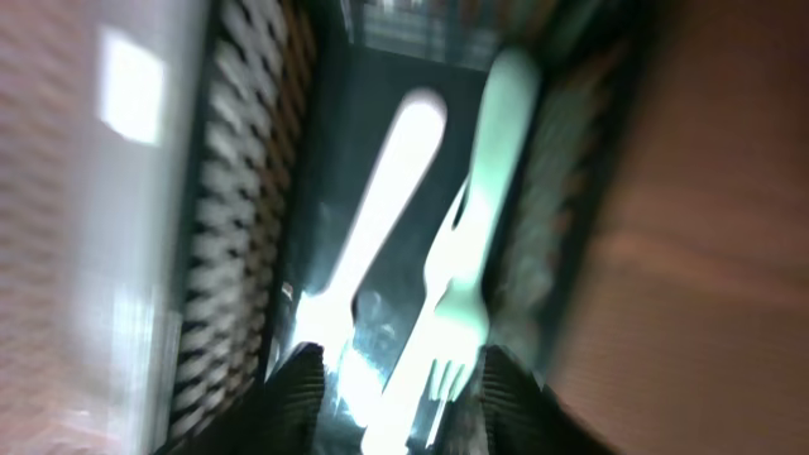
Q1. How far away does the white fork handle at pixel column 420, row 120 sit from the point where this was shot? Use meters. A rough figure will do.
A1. About 0.19 m from the camera.

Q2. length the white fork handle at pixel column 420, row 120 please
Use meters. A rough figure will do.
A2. I'd say 0.11 m.

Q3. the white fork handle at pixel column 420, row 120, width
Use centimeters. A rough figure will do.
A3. Maybe 2 cm.

